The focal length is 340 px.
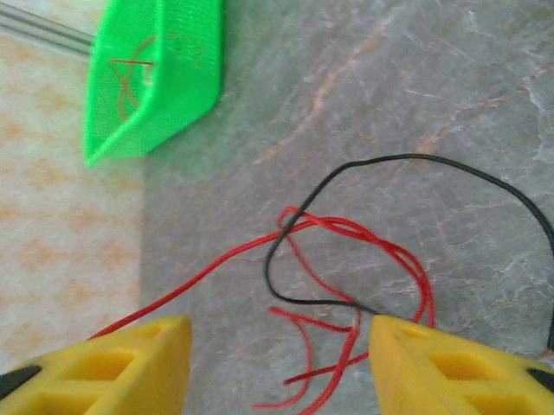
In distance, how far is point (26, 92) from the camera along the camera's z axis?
1.948 feet

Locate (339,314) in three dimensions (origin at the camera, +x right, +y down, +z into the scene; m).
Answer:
(0.045, 0.084, 0.258)

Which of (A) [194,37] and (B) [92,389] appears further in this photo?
(A) [194,37]

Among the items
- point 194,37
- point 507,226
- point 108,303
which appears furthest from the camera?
point 108,303

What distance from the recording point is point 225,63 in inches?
16.90

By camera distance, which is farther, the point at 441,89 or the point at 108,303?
the point at 108,303

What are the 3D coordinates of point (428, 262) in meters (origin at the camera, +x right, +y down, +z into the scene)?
(0.092, 0.036, 0.209)

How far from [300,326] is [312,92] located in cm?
20.5

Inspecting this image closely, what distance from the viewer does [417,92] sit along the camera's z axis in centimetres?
22.4

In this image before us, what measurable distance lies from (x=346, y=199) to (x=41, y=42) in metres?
0.67

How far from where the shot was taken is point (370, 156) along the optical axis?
0.25m

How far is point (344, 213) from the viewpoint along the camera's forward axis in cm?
26.3

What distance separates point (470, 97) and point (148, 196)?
54.2cm

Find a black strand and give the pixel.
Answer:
(270, 256)

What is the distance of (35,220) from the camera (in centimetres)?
58.3

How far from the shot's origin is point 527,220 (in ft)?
0.56

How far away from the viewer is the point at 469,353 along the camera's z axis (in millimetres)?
70

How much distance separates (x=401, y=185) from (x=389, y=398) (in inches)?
6.69
